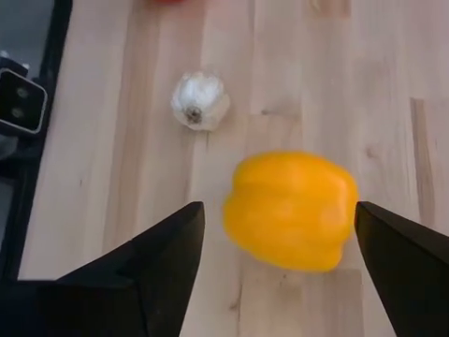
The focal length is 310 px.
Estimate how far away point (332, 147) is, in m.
0.245
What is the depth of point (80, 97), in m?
0.280
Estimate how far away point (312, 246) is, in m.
0.170
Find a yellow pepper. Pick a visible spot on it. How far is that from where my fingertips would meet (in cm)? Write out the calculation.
Where the fingertips would meet: at (289, 218), depth ≈ 10.9 cm
Yellow pepper: at (287, 211), depth ≈ 17.0 cm
Ahead = object depth - fingertip depth = 17.0 - 10.9 = 6.1 cm
Right of the fingertips ≈ 0.5 cm
Down from the fingertips ≈ 0.6 cm
Distance = √(ahead² + right² + down²) = √(6.1² + 0.5² + 0.6²) = 6.1 cm
